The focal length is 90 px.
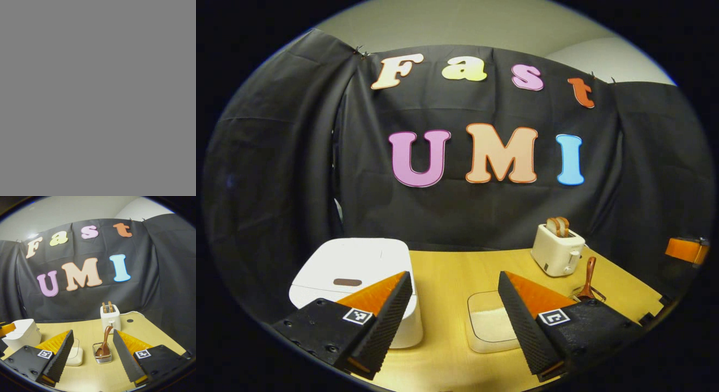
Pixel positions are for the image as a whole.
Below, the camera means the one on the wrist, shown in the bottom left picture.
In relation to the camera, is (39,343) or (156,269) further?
(156,269)

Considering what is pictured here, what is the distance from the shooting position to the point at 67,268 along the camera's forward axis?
31.74 inches

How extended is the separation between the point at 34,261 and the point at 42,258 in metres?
0.129

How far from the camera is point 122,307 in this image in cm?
83.8

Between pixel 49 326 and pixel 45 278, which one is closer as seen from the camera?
pixel 49 326

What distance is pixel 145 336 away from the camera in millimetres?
430

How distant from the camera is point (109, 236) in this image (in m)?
0.764

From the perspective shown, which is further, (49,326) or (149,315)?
(149,315)

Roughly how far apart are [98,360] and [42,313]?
0.893 metres

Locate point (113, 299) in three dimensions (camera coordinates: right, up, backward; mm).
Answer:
(153, -55, -844)

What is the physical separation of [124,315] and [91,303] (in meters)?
0.350

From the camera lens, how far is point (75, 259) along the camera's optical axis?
0.801 metres

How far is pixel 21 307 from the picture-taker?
2.389ft

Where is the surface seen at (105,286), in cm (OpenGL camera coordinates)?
(7.3, 8.5, -84.2)

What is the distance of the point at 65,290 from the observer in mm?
842

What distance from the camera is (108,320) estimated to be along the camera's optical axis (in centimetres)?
50.8

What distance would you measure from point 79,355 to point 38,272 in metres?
0.989
